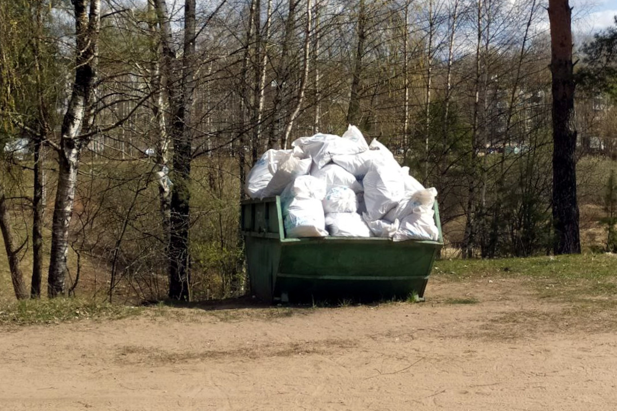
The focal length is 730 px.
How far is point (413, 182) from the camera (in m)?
8.781
